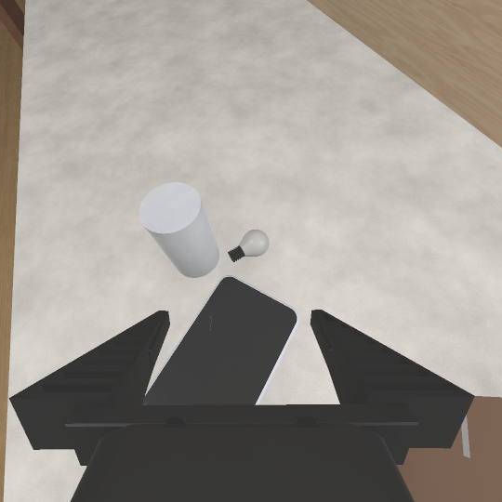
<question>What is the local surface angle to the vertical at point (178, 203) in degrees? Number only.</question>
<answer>90</answer>
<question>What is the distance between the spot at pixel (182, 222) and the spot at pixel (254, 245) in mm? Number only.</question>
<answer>76</answer>
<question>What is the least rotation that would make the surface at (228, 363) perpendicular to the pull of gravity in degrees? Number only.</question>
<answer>0</answer>
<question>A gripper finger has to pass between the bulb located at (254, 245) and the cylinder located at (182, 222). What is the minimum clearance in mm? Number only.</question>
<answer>10</answer>
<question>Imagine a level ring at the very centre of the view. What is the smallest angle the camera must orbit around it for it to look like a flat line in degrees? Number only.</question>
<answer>63</answer>
